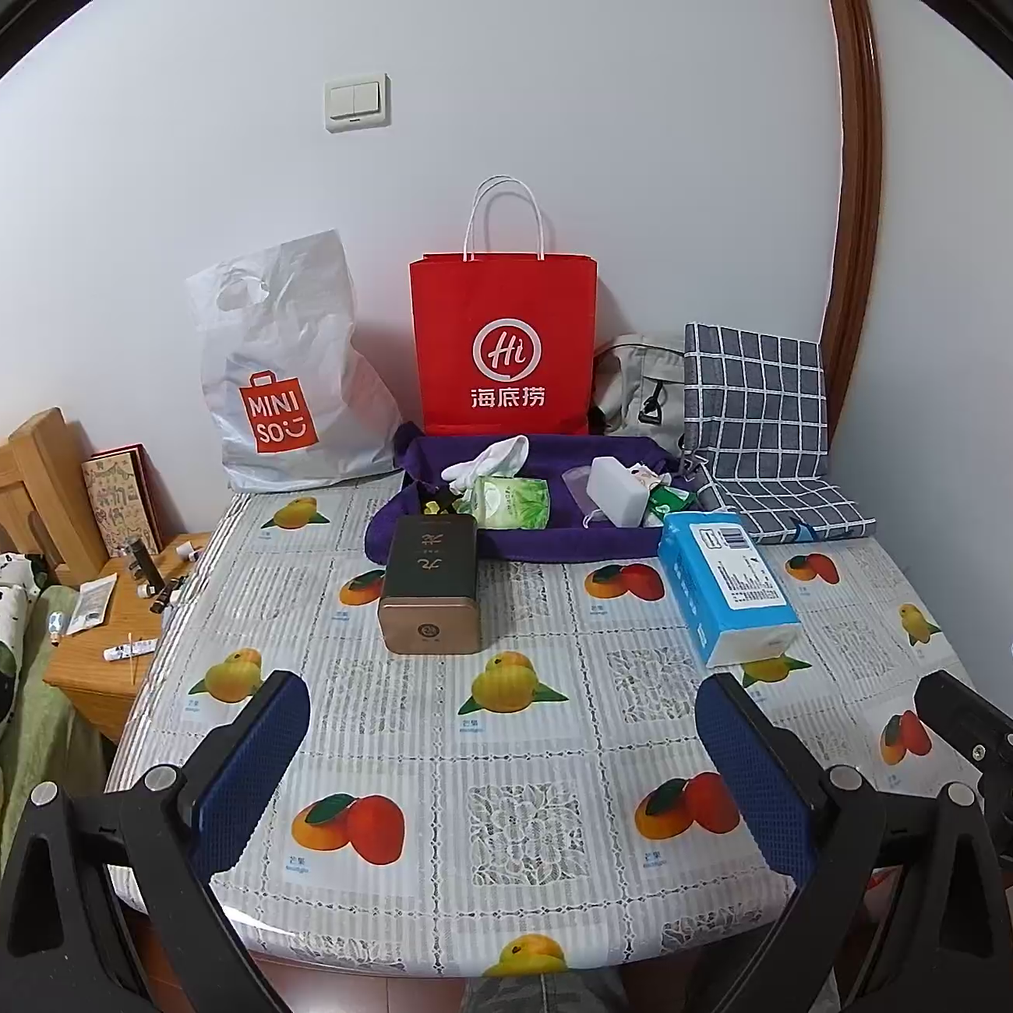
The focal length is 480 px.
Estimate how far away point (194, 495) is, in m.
0.778
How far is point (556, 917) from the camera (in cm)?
23.7
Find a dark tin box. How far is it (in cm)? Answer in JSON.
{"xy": [431, 585], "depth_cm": 38.7}
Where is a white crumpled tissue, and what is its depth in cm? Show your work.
Pixel: (488, 460)
Edges: (448, 482), (528, 450)
Span in the image = √((528 − 448)² + (482 − 450)²) = 86 px
Physical span ≈ 10.4 cm
Distance from the camera = focal length × physical span ÷ span in the image = 480 × 10.4 ÷ 86 = 58.0 cm
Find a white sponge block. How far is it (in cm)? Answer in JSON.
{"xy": [616, 490], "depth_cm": 51.5}
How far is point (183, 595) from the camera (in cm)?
45.1
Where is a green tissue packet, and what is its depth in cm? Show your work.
Pixel: (513, 503)
Edges: (474, 503), (549, 503)
Span in the image = 549 − 474 = 75 px
Physical span ≈ 7.7 cm
Distance from the camera = focal length × physical span ÷ span in the image = 480 × 7.7 ÷ 75 = 49.3 cm
